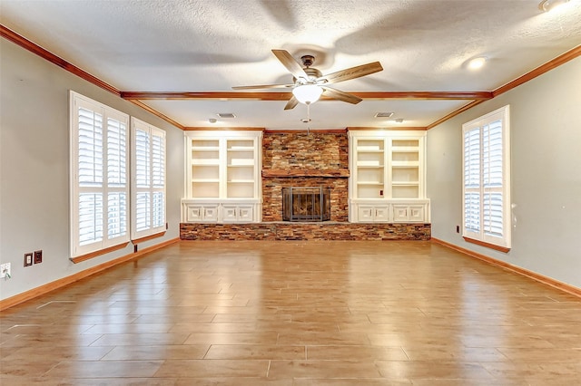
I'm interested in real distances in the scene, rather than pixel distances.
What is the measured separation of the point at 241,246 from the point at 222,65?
11.5 feet

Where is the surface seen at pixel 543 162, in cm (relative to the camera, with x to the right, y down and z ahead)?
(289, -35, 340)

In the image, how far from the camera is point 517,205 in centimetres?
380

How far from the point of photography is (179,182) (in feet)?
21.2

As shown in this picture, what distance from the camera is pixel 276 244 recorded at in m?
6.02

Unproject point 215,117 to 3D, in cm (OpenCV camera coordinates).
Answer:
(-144, -146, 571)

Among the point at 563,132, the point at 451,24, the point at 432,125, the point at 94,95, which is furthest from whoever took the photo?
the point at 432,125

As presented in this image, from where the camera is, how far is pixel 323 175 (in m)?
6.75

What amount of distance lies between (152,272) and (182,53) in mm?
2686

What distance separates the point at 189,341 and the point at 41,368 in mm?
828

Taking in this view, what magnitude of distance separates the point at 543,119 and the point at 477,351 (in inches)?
115

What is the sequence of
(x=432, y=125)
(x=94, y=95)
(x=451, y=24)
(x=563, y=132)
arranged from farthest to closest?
(x=432, y=125)
(x=94, y=95)
(x=563, y=132)
(x=451, y=24)

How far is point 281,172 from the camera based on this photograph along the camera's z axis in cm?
676

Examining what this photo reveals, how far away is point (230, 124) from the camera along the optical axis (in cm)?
635

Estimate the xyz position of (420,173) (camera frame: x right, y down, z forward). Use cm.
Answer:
(294, -44, 671)

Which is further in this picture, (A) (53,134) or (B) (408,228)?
(B) (408,228)

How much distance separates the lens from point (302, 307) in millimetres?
2670

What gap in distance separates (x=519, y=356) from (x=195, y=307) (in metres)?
2.43

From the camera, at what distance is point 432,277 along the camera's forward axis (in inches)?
142

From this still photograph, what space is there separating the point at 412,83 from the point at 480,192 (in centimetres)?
197

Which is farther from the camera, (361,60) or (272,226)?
(272,226)

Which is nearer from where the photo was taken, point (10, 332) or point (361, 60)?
point (10, 332)

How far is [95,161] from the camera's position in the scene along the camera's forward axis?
3734 mm
